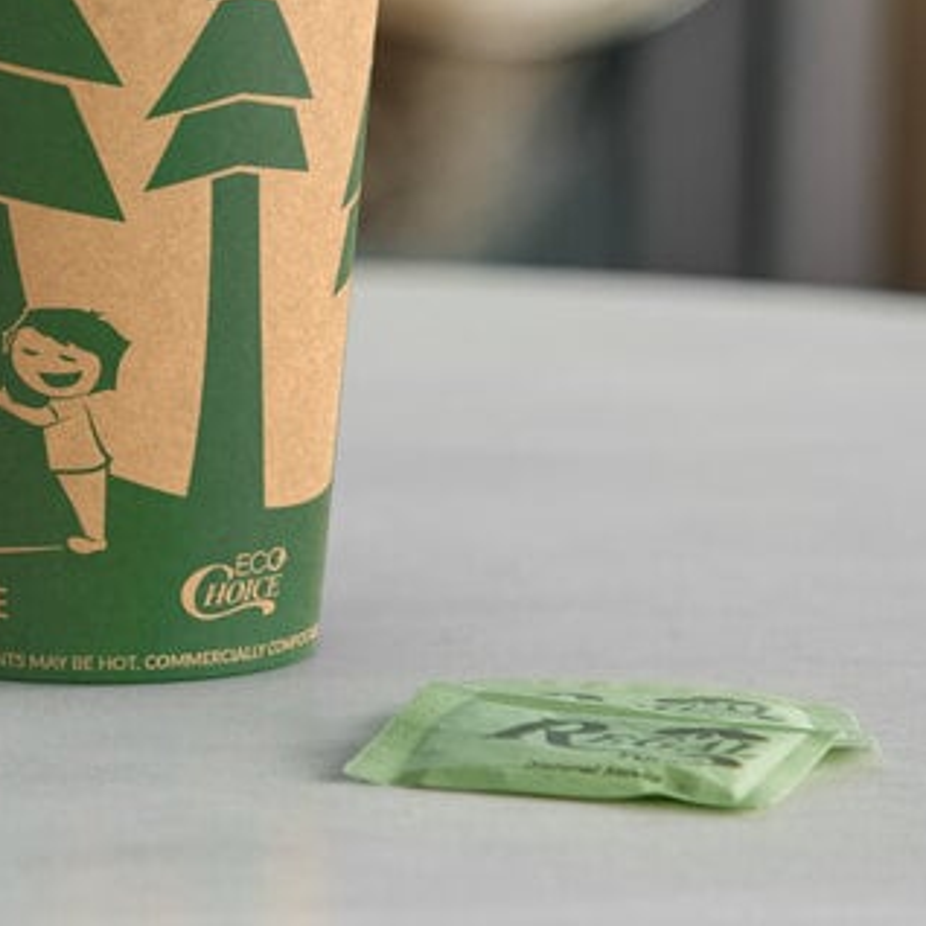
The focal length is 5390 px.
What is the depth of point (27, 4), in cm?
72.7
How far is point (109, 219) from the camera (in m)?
0.731
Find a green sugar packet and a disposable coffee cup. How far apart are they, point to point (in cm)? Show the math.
Green sugar packet: at (607, 741), depth ~ 69.7 cm
Disposable coffee cup: at (97, 77), depth ~ 72.7 cm
Offset in the image plane ~ 10.8 cm
Depth offset = 72.7 - 69.7 = 3.0 cm
Distance = sqrt(offset in the image plane**2 + depth offset**2) = sqrt(10.8**2 + 3.0**2) = 11.2 cm
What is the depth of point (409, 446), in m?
0.879
